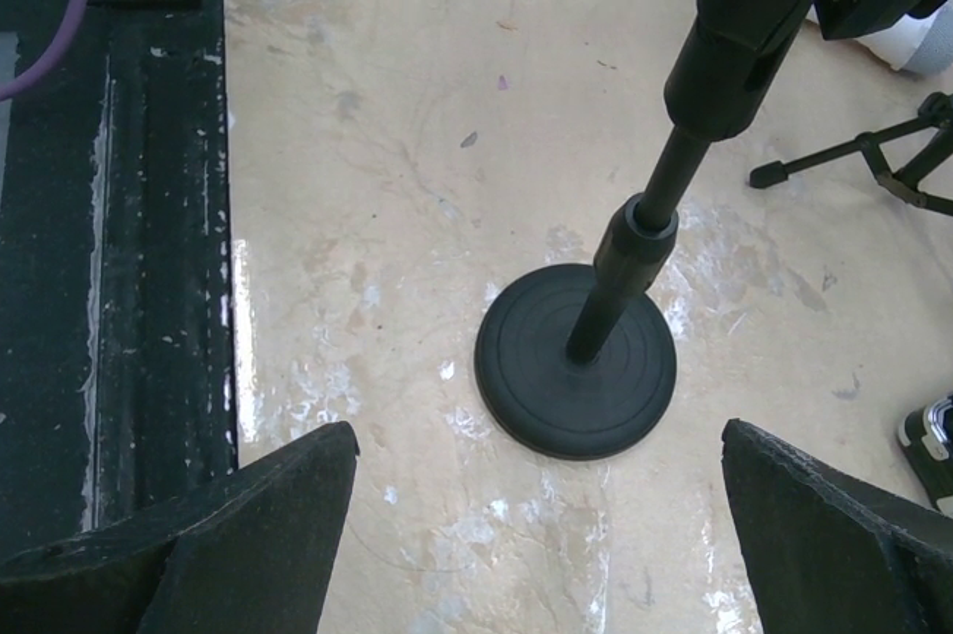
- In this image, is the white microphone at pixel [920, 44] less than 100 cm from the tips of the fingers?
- Yes.
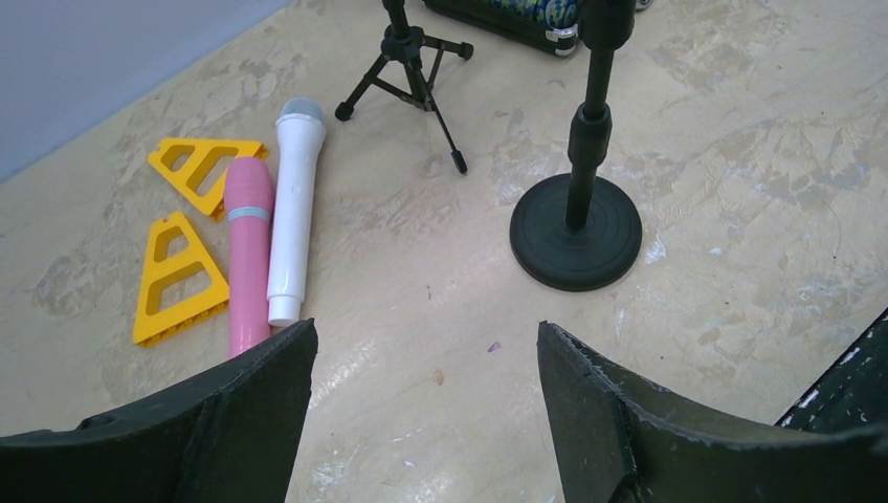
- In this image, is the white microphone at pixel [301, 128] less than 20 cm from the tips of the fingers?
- No.
